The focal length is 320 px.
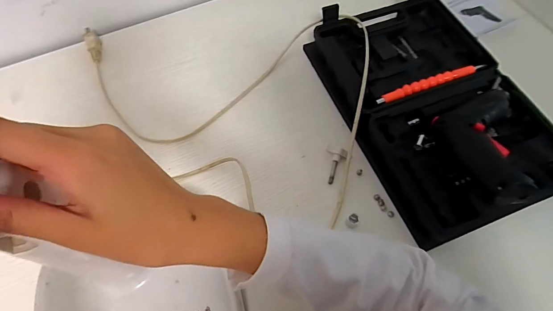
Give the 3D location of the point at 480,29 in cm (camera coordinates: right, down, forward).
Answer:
(32.3, -20.1, 51.0)

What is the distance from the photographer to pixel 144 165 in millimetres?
179

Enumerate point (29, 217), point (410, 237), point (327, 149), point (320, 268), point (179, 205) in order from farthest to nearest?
1. point (327, 149)
2. point (410, 237)
3. point (320, 268)
4. point (179, 205)
5. point (29, 217)

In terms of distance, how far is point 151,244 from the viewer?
174mm

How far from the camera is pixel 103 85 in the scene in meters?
0.471

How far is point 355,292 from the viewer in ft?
0.769

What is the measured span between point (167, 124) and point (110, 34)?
21.2 cm

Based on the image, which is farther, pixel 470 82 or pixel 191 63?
pixel 191 63

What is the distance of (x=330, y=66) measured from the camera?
45.9cm

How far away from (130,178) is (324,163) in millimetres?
282

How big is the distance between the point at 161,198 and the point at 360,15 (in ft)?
1.407

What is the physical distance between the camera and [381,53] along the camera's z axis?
0.461 m

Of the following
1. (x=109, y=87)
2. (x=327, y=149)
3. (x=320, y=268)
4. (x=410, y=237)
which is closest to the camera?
(x=320, y=268)

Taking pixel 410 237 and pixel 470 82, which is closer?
pixel 410 237

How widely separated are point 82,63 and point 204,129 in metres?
0.230

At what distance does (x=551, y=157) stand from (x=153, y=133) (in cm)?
50.6

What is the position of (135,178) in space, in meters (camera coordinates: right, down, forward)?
(-0.074, 0.012, 0.170)

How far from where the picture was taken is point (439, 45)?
1.581 feet

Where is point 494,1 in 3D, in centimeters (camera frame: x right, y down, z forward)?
(38.0, -26.8, 55.8)

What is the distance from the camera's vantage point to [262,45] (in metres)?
0.517

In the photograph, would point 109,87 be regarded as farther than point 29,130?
Yes

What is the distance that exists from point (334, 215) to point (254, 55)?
0.914ft

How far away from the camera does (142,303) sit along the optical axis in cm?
30.6
